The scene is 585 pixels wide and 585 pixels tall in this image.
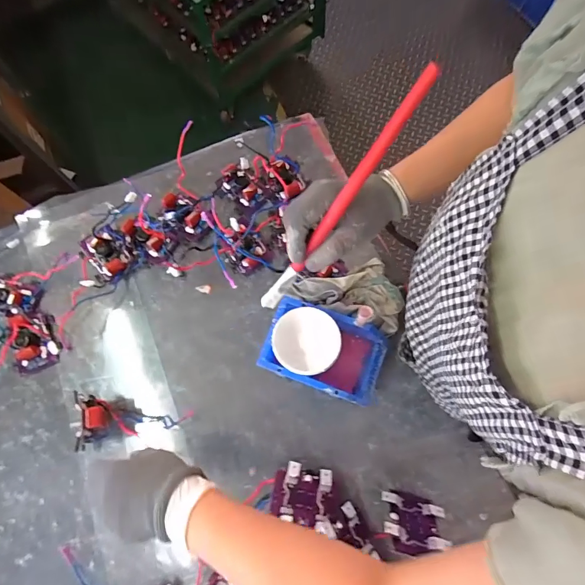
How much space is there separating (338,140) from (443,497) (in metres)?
1.441

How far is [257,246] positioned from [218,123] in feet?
3.989

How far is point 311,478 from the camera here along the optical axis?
551mm

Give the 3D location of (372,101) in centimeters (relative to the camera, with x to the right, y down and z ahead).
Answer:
(35.5, -84.6, 168.8)

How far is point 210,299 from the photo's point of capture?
0.671m

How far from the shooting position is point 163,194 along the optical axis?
737 millimetres

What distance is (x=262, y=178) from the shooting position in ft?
2.415

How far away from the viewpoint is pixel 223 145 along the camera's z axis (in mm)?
770

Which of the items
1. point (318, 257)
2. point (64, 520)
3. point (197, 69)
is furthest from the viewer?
point (197, 69)

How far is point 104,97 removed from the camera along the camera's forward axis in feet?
5.229

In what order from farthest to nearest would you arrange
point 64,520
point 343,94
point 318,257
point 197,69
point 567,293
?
point 343,94 → point 197,69 → point 64,520 → point 318,257 → point 567,293

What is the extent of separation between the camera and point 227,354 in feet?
2.120

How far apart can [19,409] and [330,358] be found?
1.697 feet

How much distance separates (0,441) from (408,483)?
2.116 feet

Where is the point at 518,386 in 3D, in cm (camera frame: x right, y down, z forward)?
(14.3, 6.0, 24.2)

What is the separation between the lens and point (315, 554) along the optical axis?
0.328 meters

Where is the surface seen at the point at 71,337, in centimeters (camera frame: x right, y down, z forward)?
(-38.6, 7.9, 66.5)

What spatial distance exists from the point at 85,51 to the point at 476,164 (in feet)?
5.675

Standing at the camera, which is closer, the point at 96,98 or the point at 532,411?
the point at 532,411

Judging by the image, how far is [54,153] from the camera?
1.749m

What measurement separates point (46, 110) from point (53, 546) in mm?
1770

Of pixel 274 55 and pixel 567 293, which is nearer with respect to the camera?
pixel 567 293

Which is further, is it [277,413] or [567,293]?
[277,413]
